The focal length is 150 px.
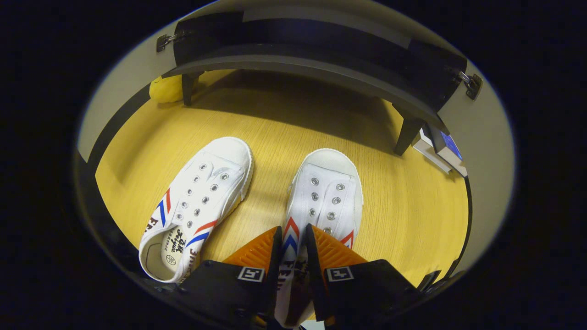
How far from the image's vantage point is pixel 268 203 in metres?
0.155

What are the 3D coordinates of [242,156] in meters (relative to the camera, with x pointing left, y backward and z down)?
(0.055, -0.149, -0.014)

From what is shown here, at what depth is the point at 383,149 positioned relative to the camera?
21.9 centimetres

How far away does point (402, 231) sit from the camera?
5.88 inches

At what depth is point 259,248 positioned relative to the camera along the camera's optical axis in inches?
3.81

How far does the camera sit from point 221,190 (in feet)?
0.403

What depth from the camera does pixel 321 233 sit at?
4.40 inches

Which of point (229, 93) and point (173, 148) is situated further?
point (229, 93)

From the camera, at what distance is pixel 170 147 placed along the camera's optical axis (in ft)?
0.562

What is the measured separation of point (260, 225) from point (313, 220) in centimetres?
5.7

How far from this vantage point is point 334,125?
0.757 ft

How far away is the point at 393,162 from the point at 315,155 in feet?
0.512

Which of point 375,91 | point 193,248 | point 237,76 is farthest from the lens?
point 237,76

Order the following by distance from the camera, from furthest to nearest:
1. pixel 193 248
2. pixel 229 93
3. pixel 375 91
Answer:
pixel 229 93
pixel 375 91
pixel 193 248

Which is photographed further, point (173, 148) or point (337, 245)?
point (173, 148)

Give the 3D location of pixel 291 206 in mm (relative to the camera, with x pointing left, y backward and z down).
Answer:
(2, -128, 39)

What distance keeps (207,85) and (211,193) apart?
344mm

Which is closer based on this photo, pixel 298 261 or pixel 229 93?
pixel 298 261

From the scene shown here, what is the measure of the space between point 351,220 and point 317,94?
285mm

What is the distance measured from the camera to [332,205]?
13.3 cm

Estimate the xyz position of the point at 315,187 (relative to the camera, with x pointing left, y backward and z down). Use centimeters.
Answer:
(-2.1, -13.8, 2.1)

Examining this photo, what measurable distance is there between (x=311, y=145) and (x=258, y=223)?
13.5 centimetres

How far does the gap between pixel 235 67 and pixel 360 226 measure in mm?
269
